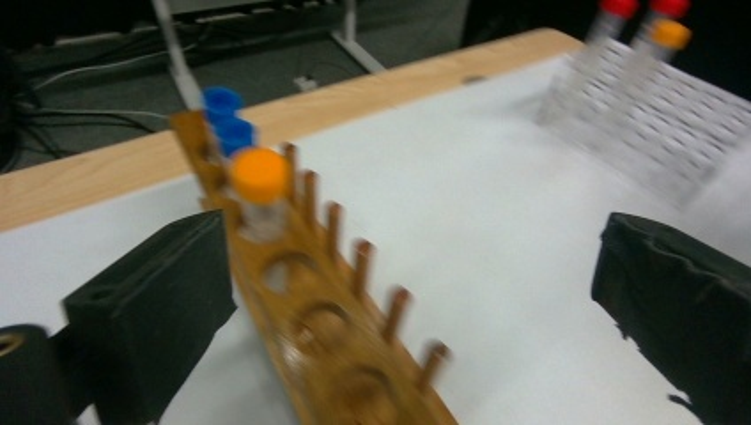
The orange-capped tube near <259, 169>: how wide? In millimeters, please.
I'd estimate 17 mm.
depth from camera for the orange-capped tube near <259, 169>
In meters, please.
Estimated at 0.146 m.
